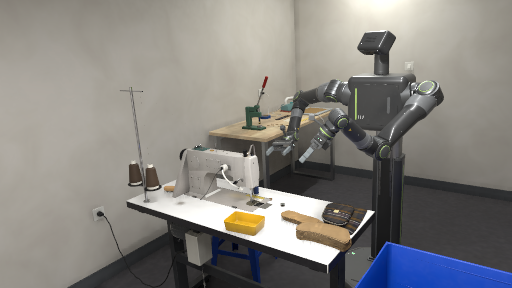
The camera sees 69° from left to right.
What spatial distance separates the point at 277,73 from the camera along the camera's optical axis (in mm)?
4170

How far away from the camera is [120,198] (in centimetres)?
268.4

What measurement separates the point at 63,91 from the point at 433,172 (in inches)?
135.01

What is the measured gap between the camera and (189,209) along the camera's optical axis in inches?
74.98

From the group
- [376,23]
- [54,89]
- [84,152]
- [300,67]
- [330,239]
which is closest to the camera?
[330,239]

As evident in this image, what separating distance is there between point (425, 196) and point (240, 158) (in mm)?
2576

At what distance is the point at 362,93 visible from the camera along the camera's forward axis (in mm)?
1820

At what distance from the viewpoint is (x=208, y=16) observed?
10.514 feet

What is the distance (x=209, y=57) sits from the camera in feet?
10.721

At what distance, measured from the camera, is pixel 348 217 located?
1661 millimetres

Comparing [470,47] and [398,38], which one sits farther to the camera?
[398,38]

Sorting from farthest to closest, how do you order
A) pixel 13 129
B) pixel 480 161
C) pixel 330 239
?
pixel 480 161 → pixel 13 129 → pixel 330 239

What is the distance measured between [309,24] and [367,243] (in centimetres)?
251.7

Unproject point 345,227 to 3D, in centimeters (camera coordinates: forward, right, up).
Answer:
(162.1, 38.8, -36.2)

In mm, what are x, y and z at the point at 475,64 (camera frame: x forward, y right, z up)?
(3395, 1990, 721)

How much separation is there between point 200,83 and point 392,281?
7.236 feet

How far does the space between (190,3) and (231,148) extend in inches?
53.77

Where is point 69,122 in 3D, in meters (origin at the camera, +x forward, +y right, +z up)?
(2.325, -1.158, 0.133)

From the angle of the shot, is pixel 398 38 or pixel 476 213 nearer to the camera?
pixel 476 213

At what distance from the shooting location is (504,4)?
3.167 meters

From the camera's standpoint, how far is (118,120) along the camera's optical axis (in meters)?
2.603

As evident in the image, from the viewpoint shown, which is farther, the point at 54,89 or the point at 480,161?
the point at 480,161

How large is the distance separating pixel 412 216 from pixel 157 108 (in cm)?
236.9
